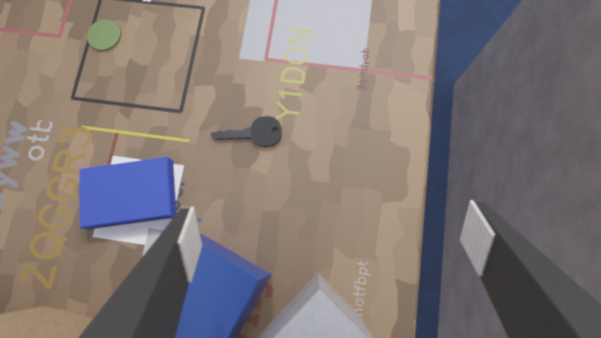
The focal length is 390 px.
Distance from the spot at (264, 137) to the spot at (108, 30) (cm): 13.0
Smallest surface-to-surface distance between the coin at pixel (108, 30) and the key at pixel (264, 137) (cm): 9.1
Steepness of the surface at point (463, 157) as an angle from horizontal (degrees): 90
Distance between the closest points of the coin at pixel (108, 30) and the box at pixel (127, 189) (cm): 8.1
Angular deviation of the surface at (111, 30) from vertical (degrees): 90
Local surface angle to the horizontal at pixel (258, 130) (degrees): 0
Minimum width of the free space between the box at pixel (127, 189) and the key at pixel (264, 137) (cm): 2.7
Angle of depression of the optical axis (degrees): 77
